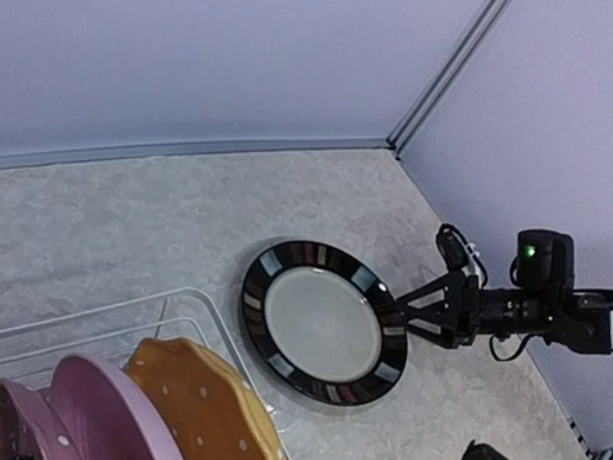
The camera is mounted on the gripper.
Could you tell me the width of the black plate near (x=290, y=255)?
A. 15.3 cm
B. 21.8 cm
B
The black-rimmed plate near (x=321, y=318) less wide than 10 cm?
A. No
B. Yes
A
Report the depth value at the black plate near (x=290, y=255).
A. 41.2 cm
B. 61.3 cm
B
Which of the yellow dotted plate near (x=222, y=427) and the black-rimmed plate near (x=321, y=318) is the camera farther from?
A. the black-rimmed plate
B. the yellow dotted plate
A
